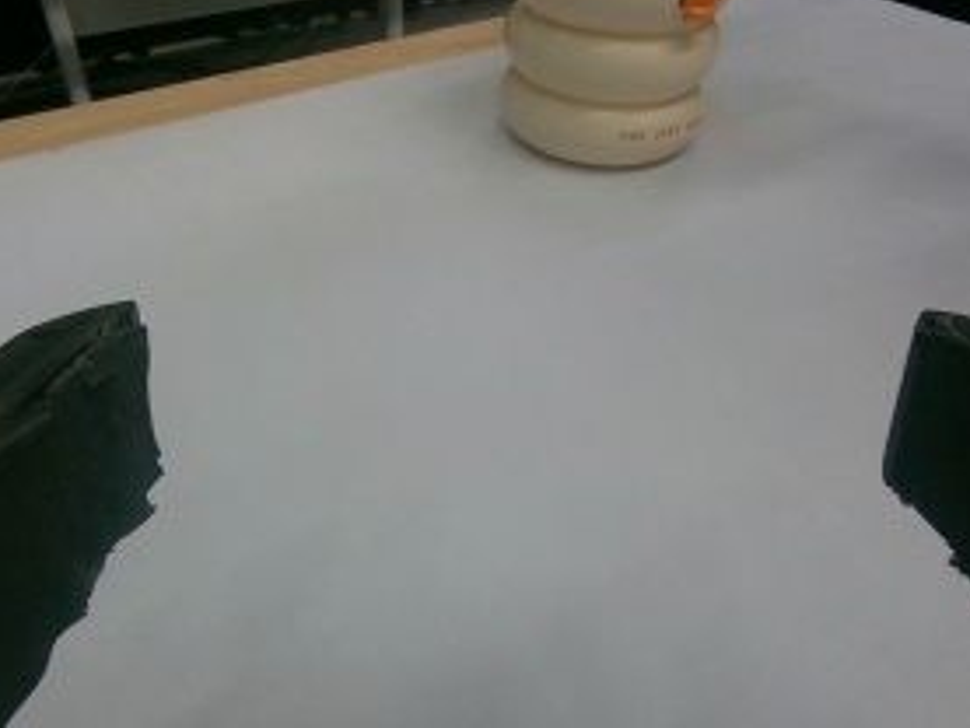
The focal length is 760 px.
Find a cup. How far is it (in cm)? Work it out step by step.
Location: (614, 61)
Edge pixels: (505, 22), (719, 33)
Apparent size = √((719 - 505)² + (33 - 22)²) = 214 px
Real size ≈ 9.7 cm
Distance from the camera = focal length × real size / apparent size = 760 × 9.7 / 214 = 34.4 cm
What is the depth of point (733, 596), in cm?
19.5
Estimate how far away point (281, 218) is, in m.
0.332
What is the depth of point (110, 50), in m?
2.004
